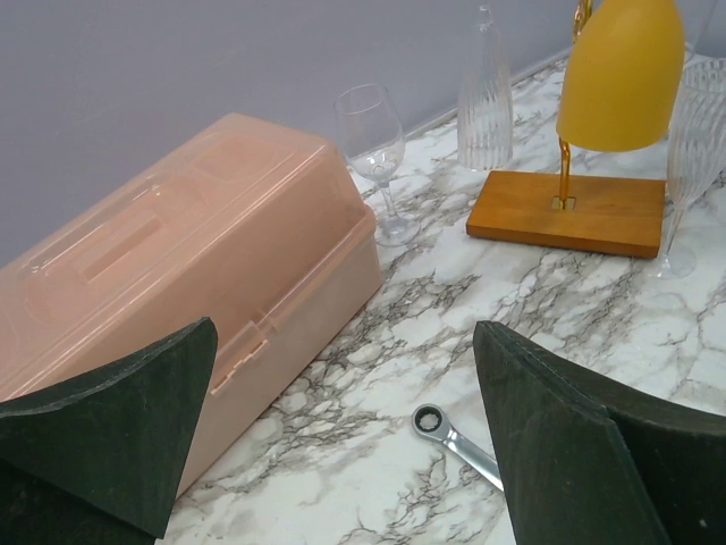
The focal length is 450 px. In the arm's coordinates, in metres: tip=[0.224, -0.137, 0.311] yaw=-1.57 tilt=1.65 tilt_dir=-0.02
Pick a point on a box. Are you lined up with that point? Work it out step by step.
Box: pixel (245, 229)
Spot straight below the gripper: below the picture
Offset right in the picture: about -0.125 m
Offset up in the picture: about 0.205 m
Picture right, in the arm's axes = (cos(yaw), sin(yaw)) = (cos(-1.57), sin(-1.57)) = (0.001, -1.000)
Picture up, in the arm's axes = (-sin(yaw), cos(yaw)) = (1.000, 0.001)
Move = offset right * picture right + offset up * picture up = -0.125 * (0.001, -1.000) + 0.205 * (1.000, 0.001) = (0.205, 0.125) m
Goal = tip + move = (0.224, -0.137) + (0.205, 0.125) = (0.429, -0.012) m
Length of the move = sqrt(0.205^2 + 0.125^2) = 0.240 m
Lined up (within 0.02 m)? 0.240 >= 0.02, so no
